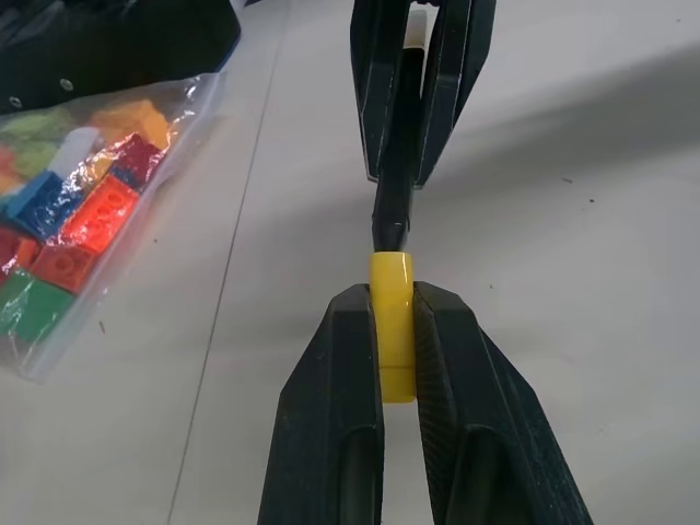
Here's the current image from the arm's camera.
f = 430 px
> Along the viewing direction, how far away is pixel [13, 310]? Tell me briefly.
Looks like 11.3 inches.
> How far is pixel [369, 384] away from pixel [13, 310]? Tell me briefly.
Looks like 12.5 inches.
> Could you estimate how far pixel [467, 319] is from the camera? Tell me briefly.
It's about 3.0 inches away.
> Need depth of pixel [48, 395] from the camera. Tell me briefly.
The depth is 10.9 inches.
